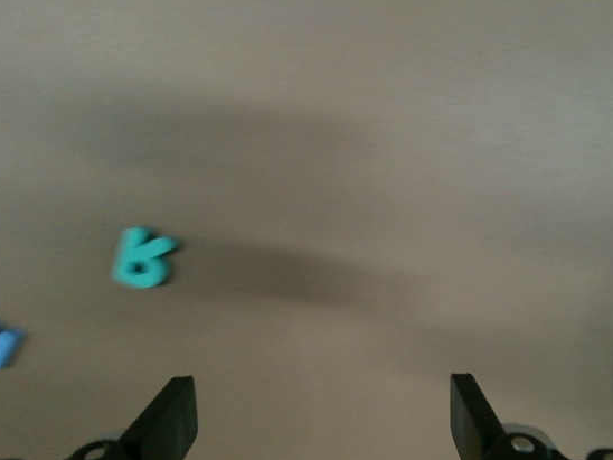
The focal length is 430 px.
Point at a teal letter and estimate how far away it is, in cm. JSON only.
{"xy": [140, 269], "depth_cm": 25.5}
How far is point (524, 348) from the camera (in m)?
0.259
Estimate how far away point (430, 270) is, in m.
0.252
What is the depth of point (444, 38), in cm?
22.7
